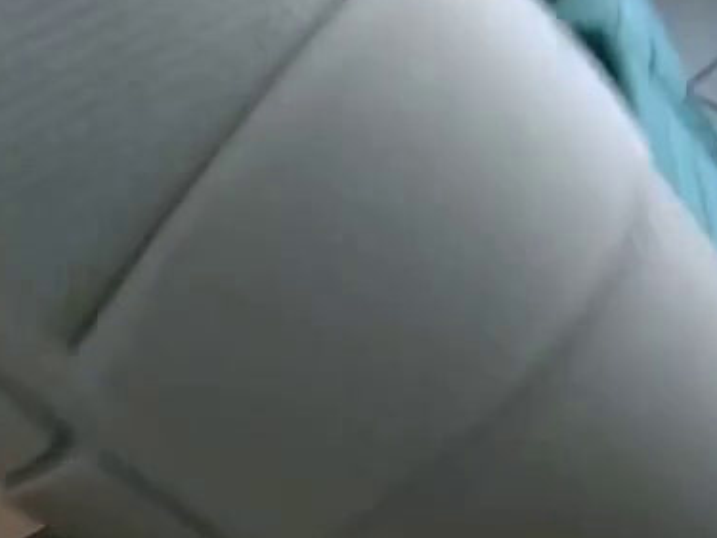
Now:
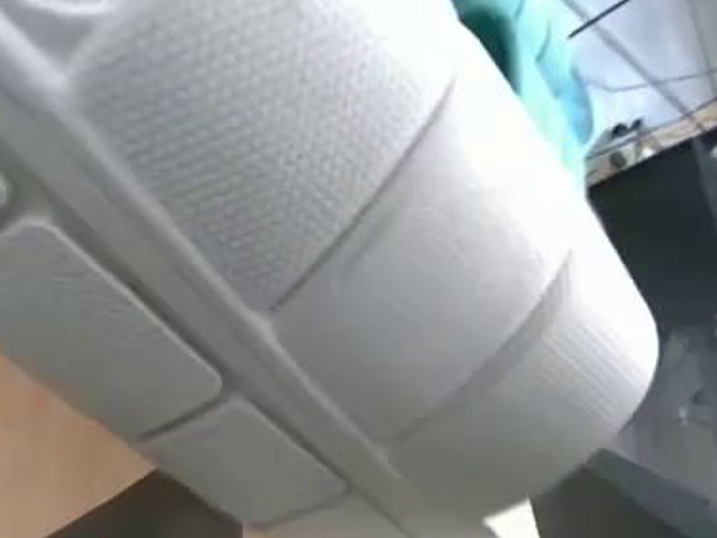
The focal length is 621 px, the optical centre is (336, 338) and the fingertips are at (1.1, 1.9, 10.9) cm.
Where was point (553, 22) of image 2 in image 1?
[655, 40]
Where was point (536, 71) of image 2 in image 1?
[645, 78]
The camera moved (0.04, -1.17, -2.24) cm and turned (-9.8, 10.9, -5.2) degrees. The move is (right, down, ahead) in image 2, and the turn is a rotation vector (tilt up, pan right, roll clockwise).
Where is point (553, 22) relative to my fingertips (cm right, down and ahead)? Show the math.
In image 1: (655, 40)
Lens distortion: small
With the camera's turn undone = (655, 40) rotated by (9.8, -10.9, 5.2) degrees = (570, -45)
Parallax in y = -45 − 22 = -67 px
Pixels from centre = -45 − 338 = -383 px
Depth = (focal length × move down − pixels from centre × move ahead) / parallax = (621 × (-1.17) − (-383) × (-2.24)) / (-67) = (-726.57 − 857.92) / (-67) = -1584.49 / (-67) = 23.6 cm
Right of the camera ≈ 8.3 cm
Down from the camera ≈ -12.2 cm
Offset = (right, down, depth) − fingertips = (8.3, -12.2, 23.6) − (1.1, 1.9, 10.9) = (7.2, -14.1, 12.7) cm
Is that point where the fingertips would close? no
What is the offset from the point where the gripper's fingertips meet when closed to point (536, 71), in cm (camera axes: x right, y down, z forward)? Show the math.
In image 1: (645, 78)
Lens distortion: small
With the camera's turn undone = (645, 78) rotated by (9.8, -10.9, 5.2) degrees = (554, -5)
Parallax in y = -5 − 71 = -76 px
Pixels from centre = -5 − 338 = -343 px
Depth = (focal length × move down − pixels from centre × move ahead) / parallax = (621 × (-1.17) − (-343) × (-2.24)) / (-76) = (-726.57 − 768.32) / (-76) = -1494.89 / (-76) = 19.7 cm
Right of the camera = (x − centre x) × depth / focal length = (536 − 336) × 19.7 / 621 = 6.3 cm
Down from the camera = (y − centre y) × depth / focal length = (71 − 338) × 19.7 / 621 = -8.5 cm
Offset = (right, down, depth) − fingertips = (6.3, -8.5, 19.7) − (1.1, 1.9, 10.9) = (5.2, -10.4, 8.8) cm
Is that point where the fingertips would close? no
